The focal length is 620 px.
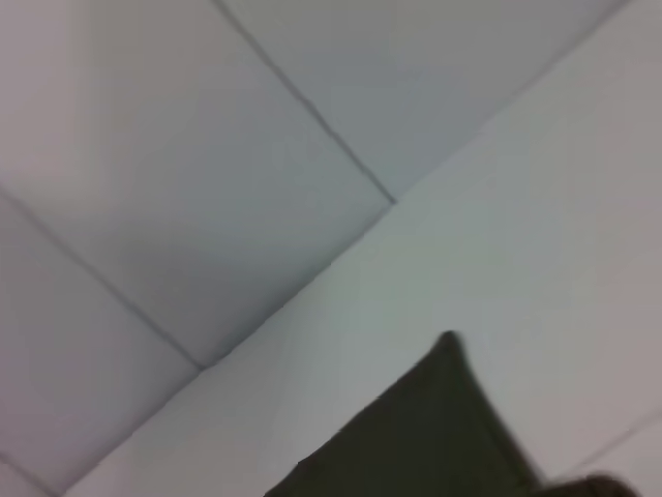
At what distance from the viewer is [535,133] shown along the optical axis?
2.312 feet

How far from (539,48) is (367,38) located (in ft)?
0.691

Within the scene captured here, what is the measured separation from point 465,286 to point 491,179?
0.194 m

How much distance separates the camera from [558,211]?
53.0 cm

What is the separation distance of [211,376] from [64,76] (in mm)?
458

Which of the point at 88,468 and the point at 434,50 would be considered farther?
the point at 88,468

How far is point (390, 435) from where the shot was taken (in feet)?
1.513

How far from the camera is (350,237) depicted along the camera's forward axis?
88.3 centimetres

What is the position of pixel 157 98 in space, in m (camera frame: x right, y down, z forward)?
(-0.229, -0.194, 0.807)

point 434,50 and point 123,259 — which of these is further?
point 123,259

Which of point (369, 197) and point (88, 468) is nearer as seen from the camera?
point (369, 197)

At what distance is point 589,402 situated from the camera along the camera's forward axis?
1.125ft

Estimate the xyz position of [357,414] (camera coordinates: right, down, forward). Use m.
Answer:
(0.017, 0.136, 0.521)

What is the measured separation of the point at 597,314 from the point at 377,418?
7.43 inches

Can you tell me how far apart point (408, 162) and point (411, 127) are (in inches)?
1.80

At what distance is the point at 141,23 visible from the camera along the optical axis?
768 millimetres

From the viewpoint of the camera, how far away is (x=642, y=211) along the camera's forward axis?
44.1 cm

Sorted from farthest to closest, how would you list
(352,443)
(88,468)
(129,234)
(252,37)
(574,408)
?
(88,468) → (129,234) → (252,37) → (352,443) → (574,408)

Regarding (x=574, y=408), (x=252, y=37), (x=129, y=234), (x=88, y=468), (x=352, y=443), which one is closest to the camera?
(x=574, y=408)

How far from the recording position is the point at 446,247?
2.123ft

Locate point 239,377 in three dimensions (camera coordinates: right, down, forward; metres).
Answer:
(-0.129, 0.169, 0.835)

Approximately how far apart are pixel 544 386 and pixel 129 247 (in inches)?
26.45

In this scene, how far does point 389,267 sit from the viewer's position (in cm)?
72.3
